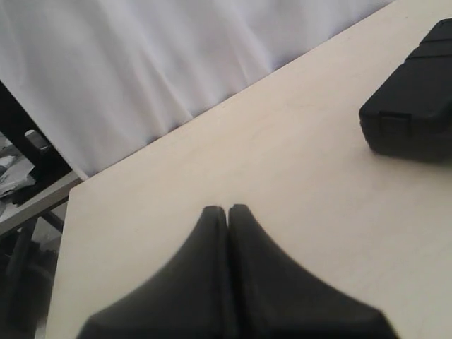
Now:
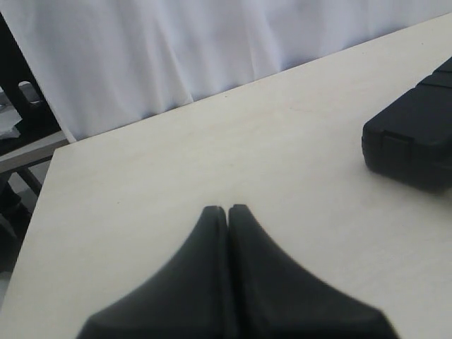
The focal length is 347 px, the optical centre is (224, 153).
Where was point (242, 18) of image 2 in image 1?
[224, 29]
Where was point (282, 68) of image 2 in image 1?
[272, 69]
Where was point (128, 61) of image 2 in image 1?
[122, 92]
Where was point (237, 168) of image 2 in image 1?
[245, 175]
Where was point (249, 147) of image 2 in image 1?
[253, 153]
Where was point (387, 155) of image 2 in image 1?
[387, 135]
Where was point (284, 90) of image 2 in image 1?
[279, 90]
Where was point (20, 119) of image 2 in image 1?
[33, 166]
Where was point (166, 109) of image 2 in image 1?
[168, 130]
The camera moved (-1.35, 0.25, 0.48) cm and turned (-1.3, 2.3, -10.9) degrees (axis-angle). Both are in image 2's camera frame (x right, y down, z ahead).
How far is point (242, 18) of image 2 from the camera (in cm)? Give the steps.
Same point in image 1: (224, 29)
Lens distortion: small
With the camera's turn undone = (224, 29) rotated by (1.3, -2.3, 10.9) degrees = (234, 21)
Disparity in x = 234 - 242 = -8 px, too small to triangulate
Depth by eye ≈ 63.9 cm
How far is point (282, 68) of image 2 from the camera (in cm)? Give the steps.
Same point in image 1: (272, 69)
Lens distortion: small
With the camera's turn undone = (272, 69) rotated by (1.3, -2.3, 10.9) degrees = (274, 70)
Disparity in x = 274 - 282 = -8 px, too small to triangulate
Depth by eye ≈ 71.6 cm
